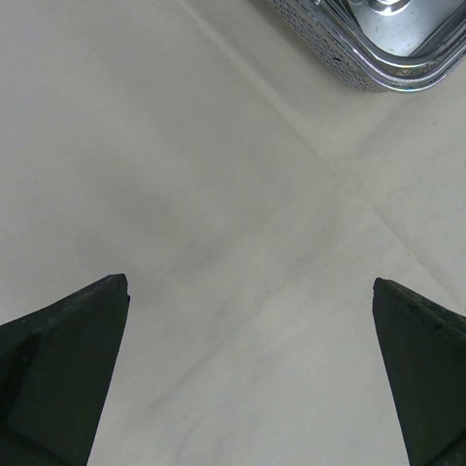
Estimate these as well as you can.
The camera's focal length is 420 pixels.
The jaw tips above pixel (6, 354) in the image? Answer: Yes.
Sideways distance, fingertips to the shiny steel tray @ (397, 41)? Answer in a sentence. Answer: That's 8.7cm to the right.
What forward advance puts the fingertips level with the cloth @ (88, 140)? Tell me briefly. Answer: 13.6cm in the pointing direction.
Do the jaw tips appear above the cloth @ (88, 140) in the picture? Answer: No.
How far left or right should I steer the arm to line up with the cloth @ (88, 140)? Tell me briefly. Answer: 10.4cm to the left.
